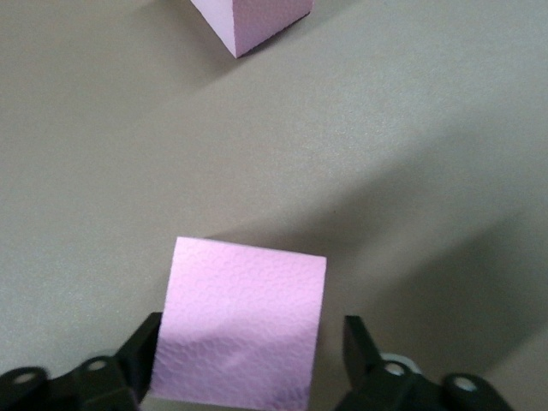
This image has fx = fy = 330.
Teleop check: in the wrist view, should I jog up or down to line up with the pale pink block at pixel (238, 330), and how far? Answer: 0.9 inches up
